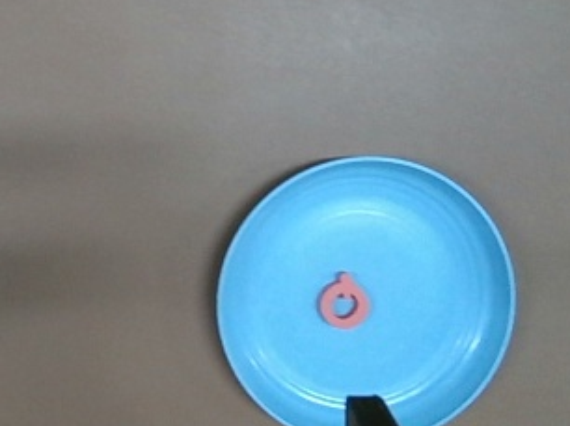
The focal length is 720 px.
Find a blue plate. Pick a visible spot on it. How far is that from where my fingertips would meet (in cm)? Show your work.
Where the fingertips would meet: pixel (135, 408), depth ≈ 16.4 cm
Blue plate: pixel (367, 278), depth ≈ 49.3 cm
Forward = object depth - fingertip depth = 49.3 - 16.4 = 32.9 cm
Right of the fingertips ≈ 13.8 cm
Down from the fingertips ≈ 3.1 cm
Distance = √(forward² + right² + down²) = √(32.9² + 13.8² + 3.1²) = 35.8 cm
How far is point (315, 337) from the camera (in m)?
0.495
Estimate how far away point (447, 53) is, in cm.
48.6
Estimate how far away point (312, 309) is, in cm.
49.3
